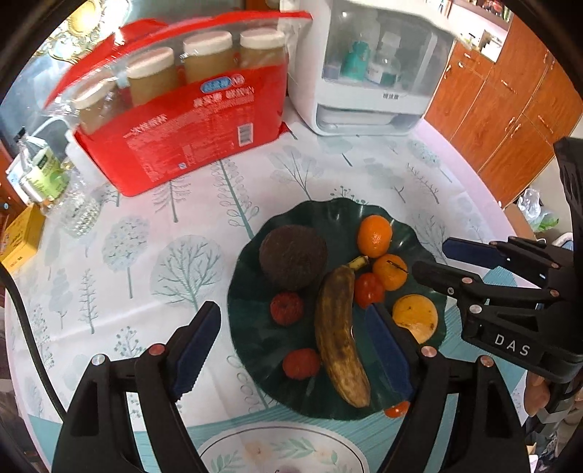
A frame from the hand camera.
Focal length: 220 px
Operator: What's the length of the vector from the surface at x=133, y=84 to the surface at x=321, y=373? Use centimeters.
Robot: 35.4 centimeters
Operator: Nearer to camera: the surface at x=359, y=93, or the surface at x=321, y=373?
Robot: the surface at x=321, y=373
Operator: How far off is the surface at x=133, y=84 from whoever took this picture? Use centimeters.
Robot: 14.1 centimeters
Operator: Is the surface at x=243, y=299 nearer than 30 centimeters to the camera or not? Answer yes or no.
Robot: yes
